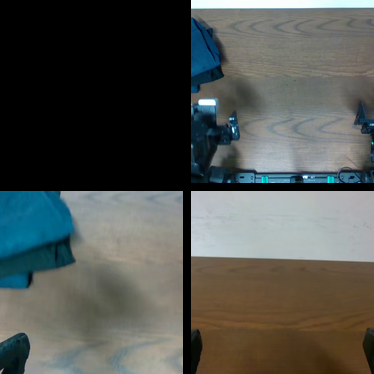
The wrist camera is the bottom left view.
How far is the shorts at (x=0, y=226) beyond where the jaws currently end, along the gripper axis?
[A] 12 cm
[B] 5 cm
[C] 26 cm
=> [C]
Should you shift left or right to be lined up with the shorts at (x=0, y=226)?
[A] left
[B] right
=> [A]
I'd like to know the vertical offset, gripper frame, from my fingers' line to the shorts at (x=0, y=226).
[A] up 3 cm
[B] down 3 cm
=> [A]
